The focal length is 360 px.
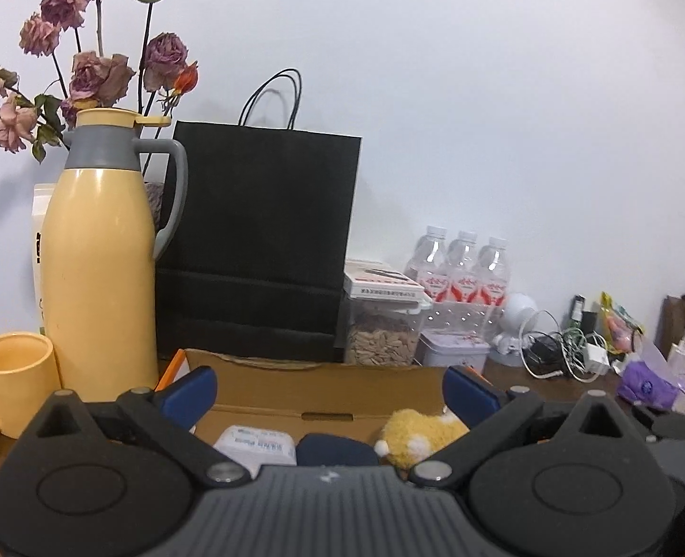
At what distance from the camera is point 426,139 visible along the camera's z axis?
56.0 cm

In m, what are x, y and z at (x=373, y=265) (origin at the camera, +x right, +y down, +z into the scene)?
(0.047, -0.020, 0.545)

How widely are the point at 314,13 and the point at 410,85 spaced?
210mm

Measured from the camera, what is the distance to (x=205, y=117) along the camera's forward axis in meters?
0.493

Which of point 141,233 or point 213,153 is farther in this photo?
point 213,153

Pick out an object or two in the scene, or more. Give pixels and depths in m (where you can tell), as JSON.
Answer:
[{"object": "yellow mug", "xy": [15, 382]}, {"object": "seed jar", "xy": [380, 335], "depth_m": 0.477}, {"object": "tin", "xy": [452, 351], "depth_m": 0.496}, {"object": "yellow thermos", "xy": [100, 259], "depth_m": 0.278}, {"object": "plush toy", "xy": [418, 435], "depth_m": 0.290}, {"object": "box", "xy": [323, 382], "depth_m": 0.369}]

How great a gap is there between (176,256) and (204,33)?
38.1cm

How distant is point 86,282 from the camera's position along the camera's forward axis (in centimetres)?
27.3

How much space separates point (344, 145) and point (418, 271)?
24.3 cm

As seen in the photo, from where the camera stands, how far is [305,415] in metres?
0.375

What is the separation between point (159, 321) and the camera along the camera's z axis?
439 mm

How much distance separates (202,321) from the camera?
0.450 m

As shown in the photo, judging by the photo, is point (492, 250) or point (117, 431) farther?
point (492, 250)

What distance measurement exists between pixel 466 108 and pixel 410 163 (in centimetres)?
15.8

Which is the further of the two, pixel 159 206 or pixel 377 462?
pixel 159 206

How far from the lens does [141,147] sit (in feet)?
1.000

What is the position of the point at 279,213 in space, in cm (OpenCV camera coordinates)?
(-8.0, -8.3, 44.3)

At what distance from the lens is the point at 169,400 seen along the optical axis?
0.097m
